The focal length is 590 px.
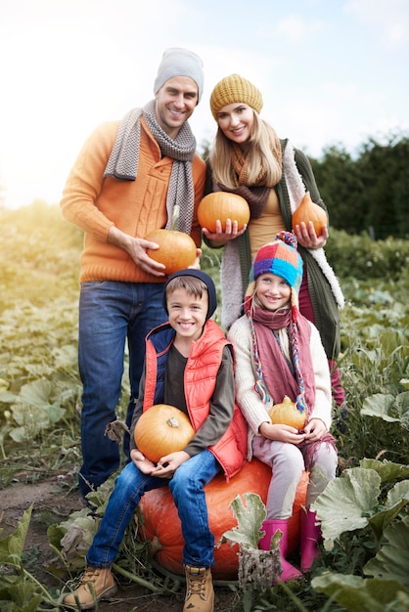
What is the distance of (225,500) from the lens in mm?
2332

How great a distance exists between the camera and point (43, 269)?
1291cm

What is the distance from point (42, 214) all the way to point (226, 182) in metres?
15.6

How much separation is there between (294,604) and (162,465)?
0.67 metres

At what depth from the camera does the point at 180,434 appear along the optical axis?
7.65 ft

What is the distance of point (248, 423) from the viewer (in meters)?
2.51

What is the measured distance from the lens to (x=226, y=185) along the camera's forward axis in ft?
9.44

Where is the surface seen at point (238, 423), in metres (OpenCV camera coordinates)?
(0.14, 0.50, 2.49)

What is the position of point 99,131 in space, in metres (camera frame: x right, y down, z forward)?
(-0.51, -0.85, 2.88)

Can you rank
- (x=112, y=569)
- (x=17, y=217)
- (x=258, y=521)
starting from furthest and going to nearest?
1. (x=17, y=217)
2. (x=112, y=569)
3. (x=258, y=521)

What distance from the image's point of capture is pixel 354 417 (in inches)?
118

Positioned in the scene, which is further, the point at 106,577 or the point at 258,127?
the point at 258,127

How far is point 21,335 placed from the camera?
6.23 metres

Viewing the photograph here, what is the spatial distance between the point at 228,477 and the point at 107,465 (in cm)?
87

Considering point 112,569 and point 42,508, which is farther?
point 42,508

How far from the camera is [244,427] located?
8.21 feet

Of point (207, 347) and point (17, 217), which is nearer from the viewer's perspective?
point (207, 347)

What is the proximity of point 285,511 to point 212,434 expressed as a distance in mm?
397

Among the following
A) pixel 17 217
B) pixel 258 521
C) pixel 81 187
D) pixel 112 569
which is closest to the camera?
pixel 258 521

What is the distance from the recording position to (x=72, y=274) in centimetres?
1187

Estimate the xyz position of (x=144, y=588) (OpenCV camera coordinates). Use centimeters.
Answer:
(-24, 114, 239)

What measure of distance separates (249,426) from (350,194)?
39.0ft

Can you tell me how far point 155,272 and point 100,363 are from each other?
0.52 meters
